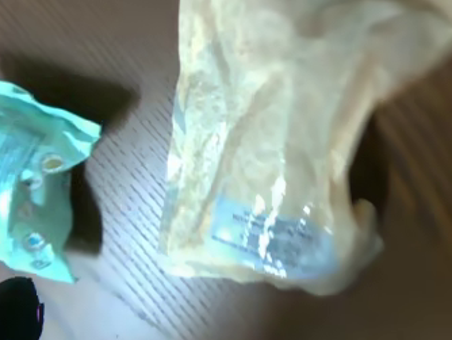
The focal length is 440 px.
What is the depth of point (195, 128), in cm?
25.0
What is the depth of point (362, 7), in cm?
19.6
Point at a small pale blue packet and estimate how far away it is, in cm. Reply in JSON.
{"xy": [26, 142], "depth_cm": 22.4}
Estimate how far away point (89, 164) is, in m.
0.27
